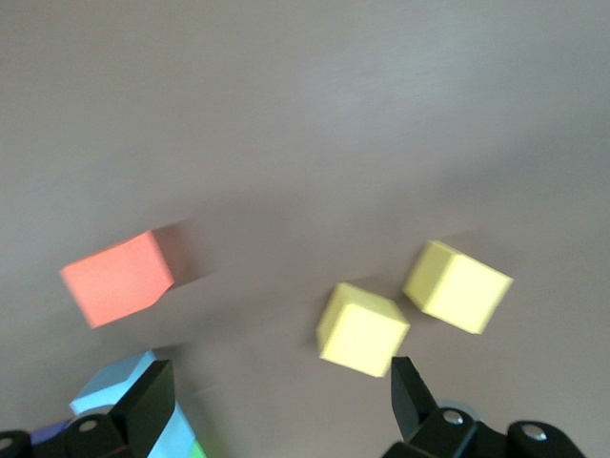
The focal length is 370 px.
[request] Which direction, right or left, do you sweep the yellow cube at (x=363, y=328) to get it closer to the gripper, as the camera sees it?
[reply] left
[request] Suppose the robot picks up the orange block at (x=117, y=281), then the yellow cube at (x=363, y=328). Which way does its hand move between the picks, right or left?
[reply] right
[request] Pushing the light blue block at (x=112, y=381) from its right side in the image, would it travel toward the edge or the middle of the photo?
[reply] the edge
